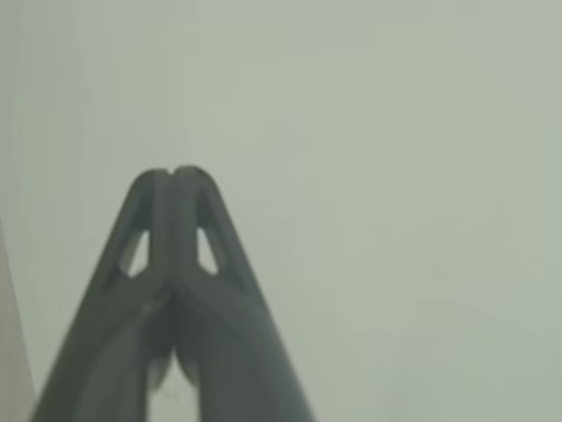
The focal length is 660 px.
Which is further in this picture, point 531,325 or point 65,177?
point 531,325

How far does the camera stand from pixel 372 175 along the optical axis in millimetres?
748

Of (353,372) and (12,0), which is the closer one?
(12,0)

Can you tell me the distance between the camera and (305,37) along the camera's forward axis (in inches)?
24.74

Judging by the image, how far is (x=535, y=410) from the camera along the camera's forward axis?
0.913 metres

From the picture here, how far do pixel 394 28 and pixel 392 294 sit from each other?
36.8cm

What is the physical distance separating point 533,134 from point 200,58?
1.196 ft

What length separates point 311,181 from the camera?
74.3cm

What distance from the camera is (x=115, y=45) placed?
607 mm

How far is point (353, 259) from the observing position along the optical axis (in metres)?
0.828

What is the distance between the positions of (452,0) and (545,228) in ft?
1.033

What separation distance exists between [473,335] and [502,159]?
22.9 cm

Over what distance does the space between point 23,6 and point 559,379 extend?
0.766m

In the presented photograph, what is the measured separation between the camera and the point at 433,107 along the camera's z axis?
0.700 meters

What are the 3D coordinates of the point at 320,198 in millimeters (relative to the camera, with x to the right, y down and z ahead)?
(41, -16, 760)

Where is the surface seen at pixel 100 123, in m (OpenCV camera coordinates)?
(-0.186, -0.091, 0.660)

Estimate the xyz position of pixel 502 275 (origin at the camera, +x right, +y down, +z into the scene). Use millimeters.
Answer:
(258, 73, 835)

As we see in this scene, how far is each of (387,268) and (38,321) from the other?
0.441m

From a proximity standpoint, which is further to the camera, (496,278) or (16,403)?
(496,278)

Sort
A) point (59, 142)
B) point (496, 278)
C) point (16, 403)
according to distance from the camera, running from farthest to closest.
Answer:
point (496, 278), point (59, 142), point (16, 403)

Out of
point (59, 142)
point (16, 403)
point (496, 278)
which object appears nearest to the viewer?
point (16, 403)

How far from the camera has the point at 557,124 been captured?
73.0 cm

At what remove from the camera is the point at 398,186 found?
2.502 ft
